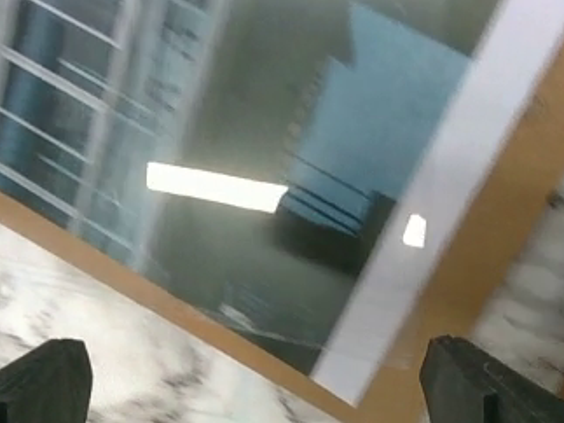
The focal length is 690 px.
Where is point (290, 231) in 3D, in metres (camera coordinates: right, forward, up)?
(0.002, 0.185, -0.006)

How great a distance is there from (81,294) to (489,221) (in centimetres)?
13.5

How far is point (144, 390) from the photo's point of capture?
22.9 centimetres

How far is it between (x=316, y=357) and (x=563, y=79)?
9.7 centimetres

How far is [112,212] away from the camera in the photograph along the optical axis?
0.679ft

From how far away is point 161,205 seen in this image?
0.200m

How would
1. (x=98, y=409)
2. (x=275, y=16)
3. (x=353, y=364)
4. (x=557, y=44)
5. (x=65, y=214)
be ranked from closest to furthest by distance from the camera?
(x=557, y=44)
(x=275, y=16)
(x=353, y=364)
(x=65, y=214)
(x=98, y=409)

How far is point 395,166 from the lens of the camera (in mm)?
169

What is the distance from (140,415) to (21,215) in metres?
0.078

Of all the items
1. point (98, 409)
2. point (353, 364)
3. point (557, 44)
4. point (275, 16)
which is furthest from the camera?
point (98, 409)

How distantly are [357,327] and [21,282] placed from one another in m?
0.122

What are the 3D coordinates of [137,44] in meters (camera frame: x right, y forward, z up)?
(-0.039, 0.186, 0.044)

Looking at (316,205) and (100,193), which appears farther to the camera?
(100,193)

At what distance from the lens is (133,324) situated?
22.2 cm

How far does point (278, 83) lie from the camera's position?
0.571 ft

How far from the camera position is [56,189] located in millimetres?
212

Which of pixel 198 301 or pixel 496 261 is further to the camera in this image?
pixel 198 301

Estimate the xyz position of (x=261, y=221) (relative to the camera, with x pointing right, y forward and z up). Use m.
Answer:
(-0.006, 0.188, -0.003)

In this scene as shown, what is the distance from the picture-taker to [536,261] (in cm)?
16.4

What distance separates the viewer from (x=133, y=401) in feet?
0.763

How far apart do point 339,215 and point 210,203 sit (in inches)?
1.52

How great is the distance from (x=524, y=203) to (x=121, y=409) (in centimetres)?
15.4

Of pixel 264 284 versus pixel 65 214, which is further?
pixel 65 214
